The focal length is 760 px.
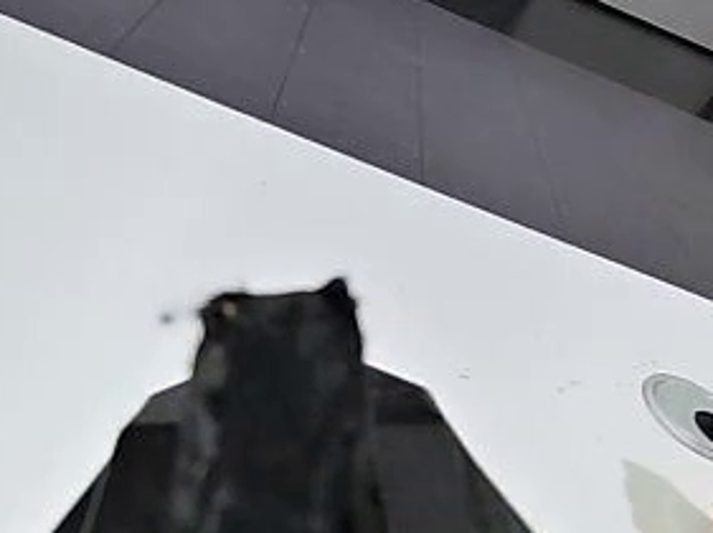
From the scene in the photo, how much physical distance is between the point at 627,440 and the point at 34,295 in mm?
269

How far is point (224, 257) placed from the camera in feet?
1.169

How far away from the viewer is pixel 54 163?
1.200ft

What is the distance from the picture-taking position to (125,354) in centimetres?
27.9

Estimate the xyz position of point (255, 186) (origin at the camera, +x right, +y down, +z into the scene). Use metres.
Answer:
(-0.055, -0.042, 0.423)

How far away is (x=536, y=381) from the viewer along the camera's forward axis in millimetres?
370

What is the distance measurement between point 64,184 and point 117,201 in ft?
0.080

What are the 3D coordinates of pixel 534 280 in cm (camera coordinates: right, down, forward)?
(10.5, 0.9, 46.1)

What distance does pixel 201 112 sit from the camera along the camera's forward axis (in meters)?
0.473

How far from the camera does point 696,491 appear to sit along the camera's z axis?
0.343 m

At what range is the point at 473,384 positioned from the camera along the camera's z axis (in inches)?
13.72

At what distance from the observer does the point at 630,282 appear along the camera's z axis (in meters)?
0.510

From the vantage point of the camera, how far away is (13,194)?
1.099 ft

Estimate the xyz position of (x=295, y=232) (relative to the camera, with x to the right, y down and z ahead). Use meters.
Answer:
(-0.032, -0.017, 0.400)
